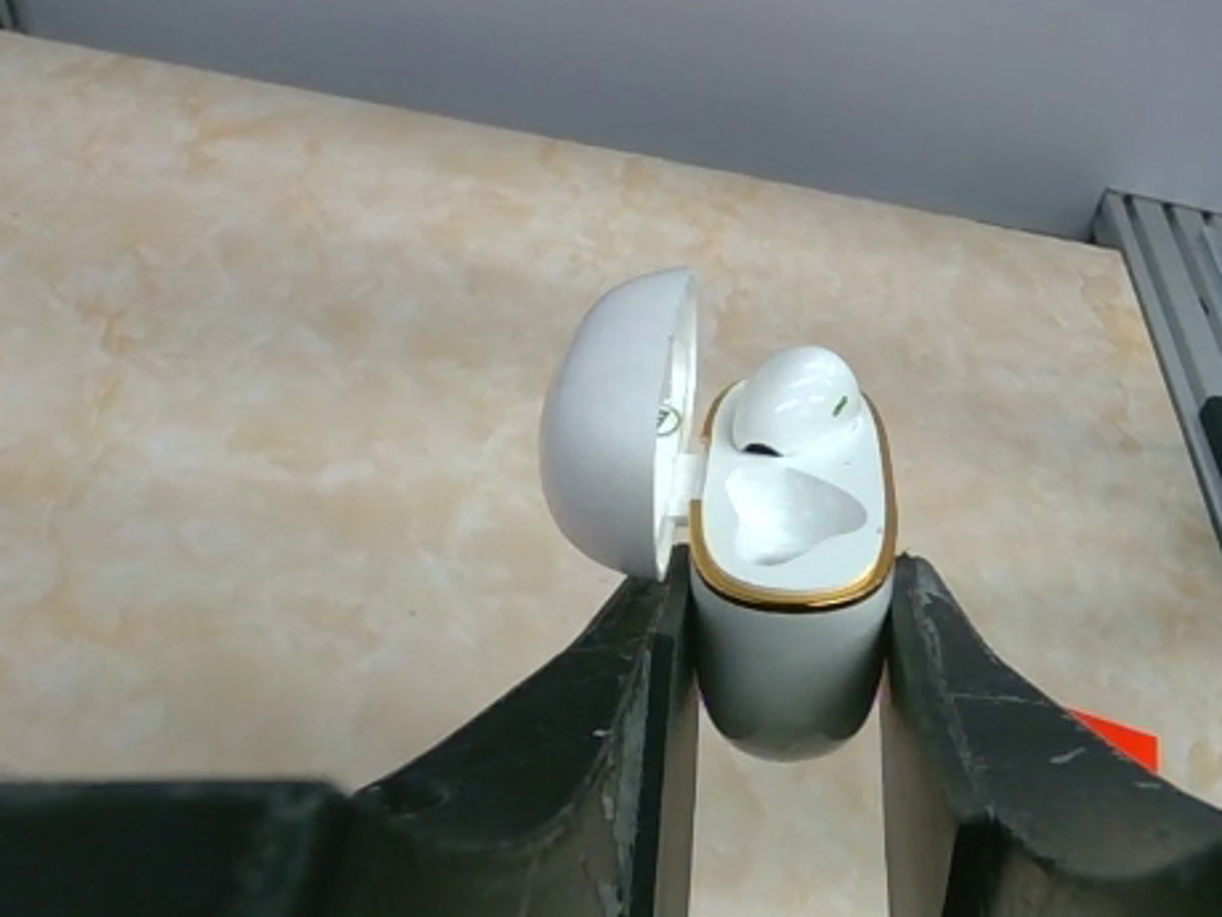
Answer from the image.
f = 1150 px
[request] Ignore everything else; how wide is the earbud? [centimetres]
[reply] 1.5cm.
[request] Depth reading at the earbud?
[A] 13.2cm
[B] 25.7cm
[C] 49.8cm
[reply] A
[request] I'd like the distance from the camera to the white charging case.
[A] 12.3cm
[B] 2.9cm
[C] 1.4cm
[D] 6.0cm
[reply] A
